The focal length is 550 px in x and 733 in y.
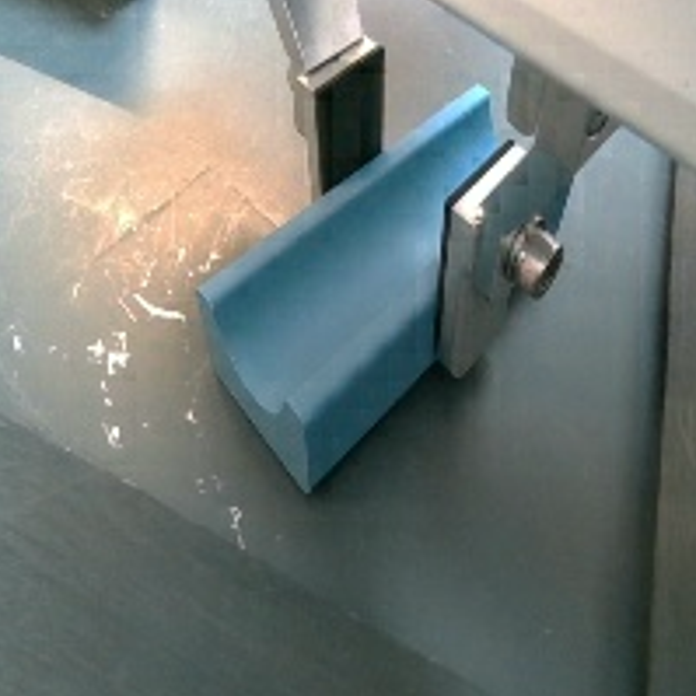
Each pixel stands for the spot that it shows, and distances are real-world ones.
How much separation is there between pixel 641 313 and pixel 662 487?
51 millimetres

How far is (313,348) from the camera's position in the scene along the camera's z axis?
0.422 ft

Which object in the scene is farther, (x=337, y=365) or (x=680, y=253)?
(x=680, y=253)

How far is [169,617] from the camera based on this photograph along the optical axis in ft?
0.281

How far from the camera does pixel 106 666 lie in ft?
0.244

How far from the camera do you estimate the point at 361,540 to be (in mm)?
122

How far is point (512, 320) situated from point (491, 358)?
0.043ft

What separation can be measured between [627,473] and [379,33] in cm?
15.6

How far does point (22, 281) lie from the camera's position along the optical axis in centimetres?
15.1

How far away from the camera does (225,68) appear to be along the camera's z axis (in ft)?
0.660

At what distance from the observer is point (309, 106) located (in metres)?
0.129

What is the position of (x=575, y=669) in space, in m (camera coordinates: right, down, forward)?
(0.048, 0.051, 0.110)

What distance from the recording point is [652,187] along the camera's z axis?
7.27 inches

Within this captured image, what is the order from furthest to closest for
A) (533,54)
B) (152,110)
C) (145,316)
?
(152,110) → (145,316) → (533,54)

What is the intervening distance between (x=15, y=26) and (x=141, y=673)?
0.199 metres

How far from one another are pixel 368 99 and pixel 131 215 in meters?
0.075

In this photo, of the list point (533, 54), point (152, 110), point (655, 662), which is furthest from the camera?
point (152, 110)

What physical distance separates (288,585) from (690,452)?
93 mm

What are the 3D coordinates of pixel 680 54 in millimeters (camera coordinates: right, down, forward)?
(38, -25, 61)

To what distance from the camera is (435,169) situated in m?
0.158

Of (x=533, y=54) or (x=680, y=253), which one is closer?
(x=533, y=54)

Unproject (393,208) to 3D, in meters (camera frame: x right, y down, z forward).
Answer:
(0.012, -0.028, 0.148)

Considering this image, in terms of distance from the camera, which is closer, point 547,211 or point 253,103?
point 547,211
